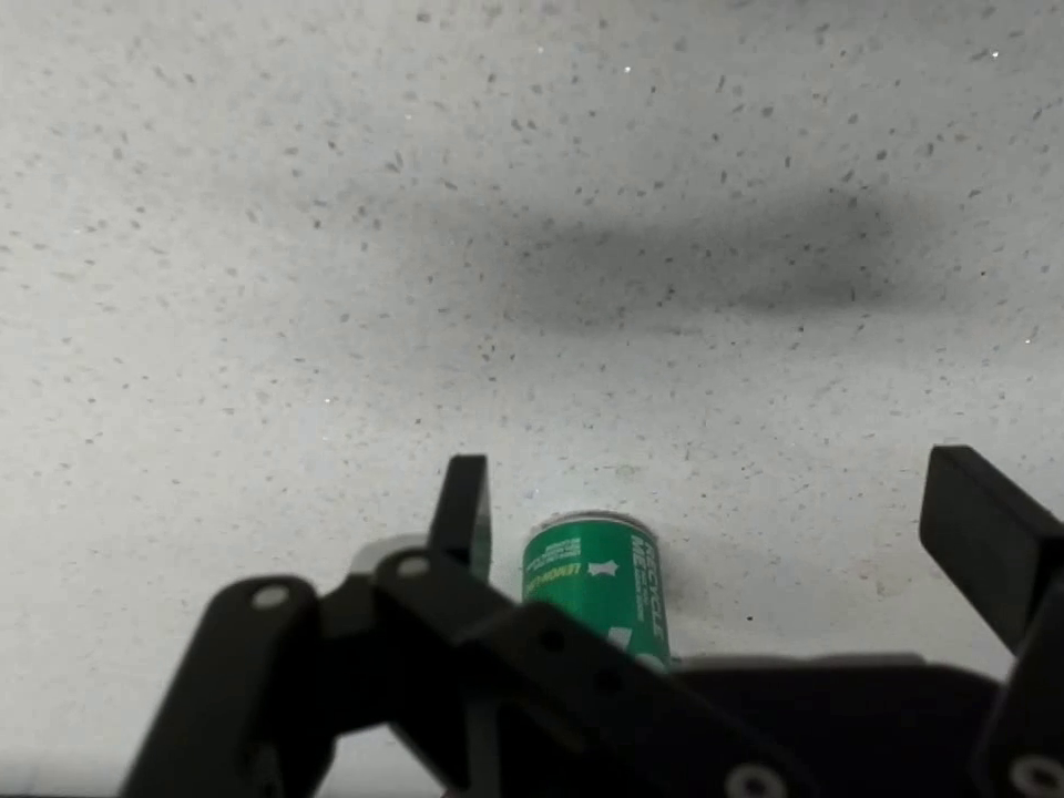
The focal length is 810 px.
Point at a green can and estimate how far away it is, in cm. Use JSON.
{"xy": [593, 550], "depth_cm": 31.2}
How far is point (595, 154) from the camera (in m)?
0.213
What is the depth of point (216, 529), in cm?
33.2
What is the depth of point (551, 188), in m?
0.220
